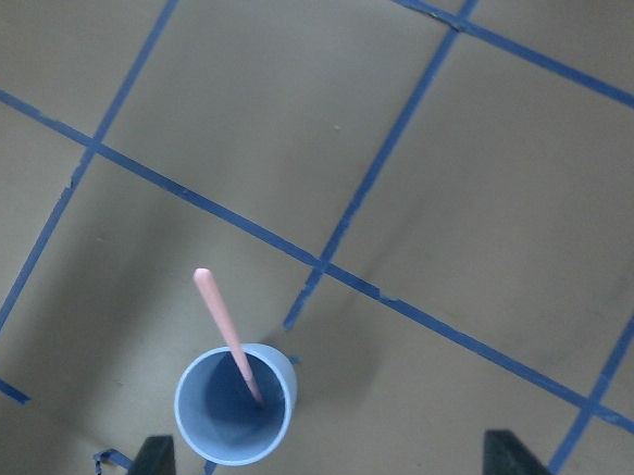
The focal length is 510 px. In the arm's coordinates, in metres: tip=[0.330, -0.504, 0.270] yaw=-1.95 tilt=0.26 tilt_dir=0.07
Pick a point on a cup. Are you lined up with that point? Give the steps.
Cup: at (222, 423)
Going straight down, the gripper lands at: (342, 367)
Gap right in the image ≈ -0.092 m
Gap up in the image ≈ -0.038 m
Image right, in the arm's axes = (cos(yaw), sin(yaw)) = (cos(-1.95), sin(-1.95)) = (-0.370, -0.929)
Image up, in the arm's axes = (-sin(yaw), cos(yaw)) = (0.929, -0.370)
Move = gap right · image right + gap up · image up = -0.092 · (-0.370, -0.929) + (-0.038) · (0.929, -0.370) = (-0.001, 0.100) m
Goal = tip + move = (0.330, -0.504) + (-0.001, 0.100) = (0.329, -0.404) m
Length of the move = √((-0.001)² + 0.100²) = 0.100 m
Lined up (within 0.02 m)? 0.100 ≥ 0.02, so no
